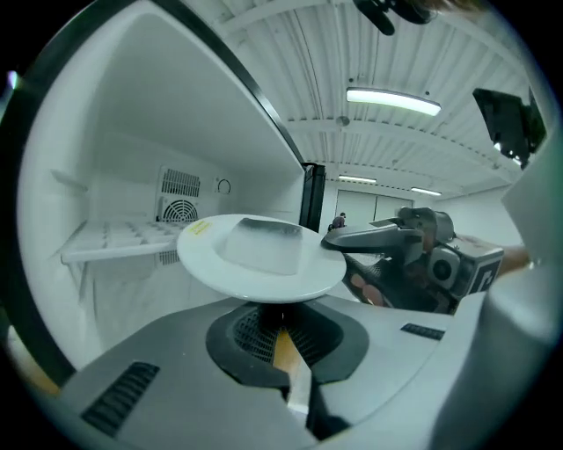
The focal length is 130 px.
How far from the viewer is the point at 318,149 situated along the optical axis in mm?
4279

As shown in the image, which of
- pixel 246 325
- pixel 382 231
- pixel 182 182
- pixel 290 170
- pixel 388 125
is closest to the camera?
pixel 246 325

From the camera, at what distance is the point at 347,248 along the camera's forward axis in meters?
0.13

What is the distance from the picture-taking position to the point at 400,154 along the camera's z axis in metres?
3.05

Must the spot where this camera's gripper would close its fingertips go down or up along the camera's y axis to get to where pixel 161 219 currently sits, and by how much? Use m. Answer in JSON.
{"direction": "up", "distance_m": 0.064}

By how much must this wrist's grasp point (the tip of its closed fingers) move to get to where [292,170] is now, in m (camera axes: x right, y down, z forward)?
(0.014, -0.199, 0.236)

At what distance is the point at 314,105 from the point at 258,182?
337.2cm

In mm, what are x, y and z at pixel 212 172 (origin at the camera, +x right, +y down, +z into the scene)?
(-195, -141, 322)

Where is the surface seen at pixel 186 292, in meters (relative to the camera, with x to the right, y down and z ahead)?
(-0.259, 0.179, 0.282)

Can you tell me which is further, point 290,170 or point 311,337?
point 290,170

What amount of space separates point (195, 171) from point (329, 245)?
13.17 inches

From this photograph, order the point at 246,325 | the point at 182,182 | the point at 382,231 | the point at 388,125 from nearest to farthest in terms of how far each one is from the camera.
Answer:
the point at 246,325 < the point at 382,231 < the point at 182,182 < the point at 388,125

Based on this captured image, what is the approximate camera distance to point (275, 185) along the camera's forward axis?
0.38 meters

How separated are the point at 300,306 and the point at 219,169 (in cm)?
39.0

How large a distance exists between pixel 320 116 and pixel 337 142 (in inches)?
44.10

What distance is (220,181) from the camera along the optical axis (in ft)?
1.16

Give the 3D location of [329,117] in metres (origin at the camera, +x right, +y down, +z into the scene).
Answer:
(1.110, -2.650, 2.668)

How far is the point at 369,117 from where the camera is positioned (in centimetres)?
222.5

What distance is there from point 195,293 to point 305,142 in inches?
186.62

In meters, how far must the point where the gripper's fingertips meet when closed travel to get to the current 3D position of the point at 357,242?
0.08

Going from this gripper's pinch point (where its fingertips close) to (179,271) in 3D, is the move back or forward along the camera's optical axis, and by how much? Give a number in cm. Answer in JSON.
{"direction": "forward", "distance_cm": 15.8}

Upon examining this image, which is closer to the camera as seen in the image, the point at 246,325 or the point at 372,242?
the point at 246,325

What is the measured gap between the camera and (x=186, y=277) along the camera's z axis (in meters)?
0.29

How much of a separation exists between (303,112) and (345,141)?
1538 millimetres

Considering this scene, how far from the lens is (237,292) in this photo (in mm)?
75

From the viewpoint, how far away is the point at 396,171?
404.8 cm

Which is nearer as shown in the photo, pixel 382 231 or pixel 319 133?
pixel 382 231
